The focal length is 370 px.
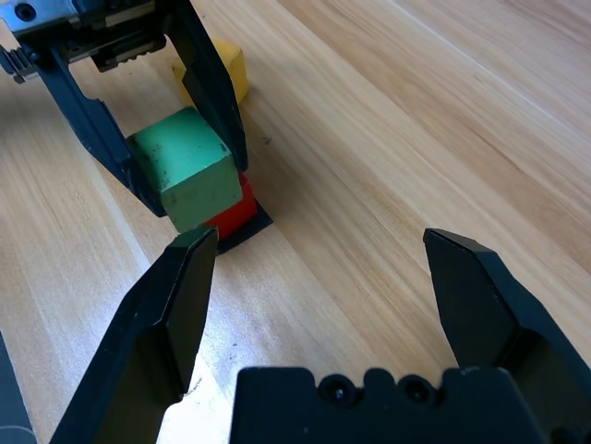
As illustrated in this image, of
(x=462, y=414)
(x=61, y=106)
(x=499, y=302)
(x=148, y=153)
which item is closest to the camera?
(x=462, y=414)

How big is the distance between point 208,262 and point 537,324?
8.9 cm

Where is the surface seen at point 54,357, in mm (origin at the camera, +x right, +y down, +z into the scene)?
(-135, 77, 205)

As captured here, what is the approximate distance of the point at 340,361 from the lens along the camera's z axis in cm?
20.0

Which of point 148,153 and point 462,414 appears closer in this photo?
point 462,414

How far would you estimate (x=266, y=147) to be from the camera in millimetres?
279

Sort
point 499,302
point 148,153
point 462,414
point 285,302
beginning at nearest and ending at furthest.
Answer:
point 462,414 < point 499,302 < point 148,153 < point 285,302

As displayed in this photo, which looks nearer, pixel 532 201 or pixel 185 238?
pixel 185 238

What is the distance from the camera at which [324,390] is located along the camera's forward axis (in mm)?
61

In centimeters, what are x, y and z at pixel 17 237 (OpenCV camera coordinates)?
(-18.7, 1.1, 24.6)

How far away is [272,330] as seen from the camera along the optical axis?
21.1cm

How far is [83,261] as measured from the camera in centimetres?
23.6

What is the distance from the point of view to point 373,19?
13.68 inches

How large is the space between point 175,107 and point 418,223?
0.697 feet

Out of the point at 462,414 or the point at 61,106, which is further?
the point at 61,106

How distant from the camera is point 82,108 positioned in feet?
0.48

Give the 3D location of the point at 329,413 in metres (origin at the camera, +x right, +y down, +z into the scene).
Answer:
(0.006, 0.030, 0.056)

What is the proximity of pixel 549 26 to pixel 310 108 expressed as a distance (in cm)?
24.4

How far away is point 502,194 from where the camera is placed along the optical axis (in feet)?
0.82

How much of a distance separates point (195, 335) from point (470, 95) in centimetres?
29.4

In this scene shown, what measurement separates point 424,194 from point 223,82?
15.5 cm

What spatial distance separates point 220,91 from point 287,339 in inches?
5.42

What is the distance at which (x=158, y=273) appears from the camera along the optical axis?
0.307 feet
